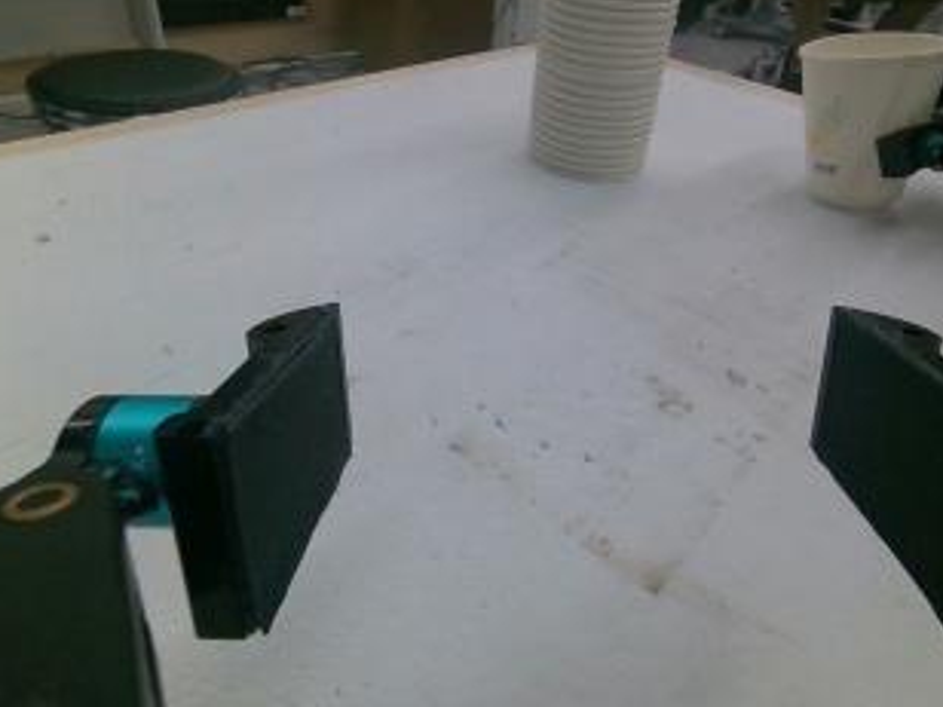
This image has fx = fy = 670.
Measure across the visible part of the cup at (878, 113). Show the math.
Physical size ≈ 10.1 cm
Edge pixels: (878, 32), (878, 209)
Size in the image = 209 - 32 = 177 px
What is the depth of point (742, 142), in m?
0.47
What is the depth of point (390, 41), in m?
2.50
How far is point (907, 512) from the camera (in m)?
0.09
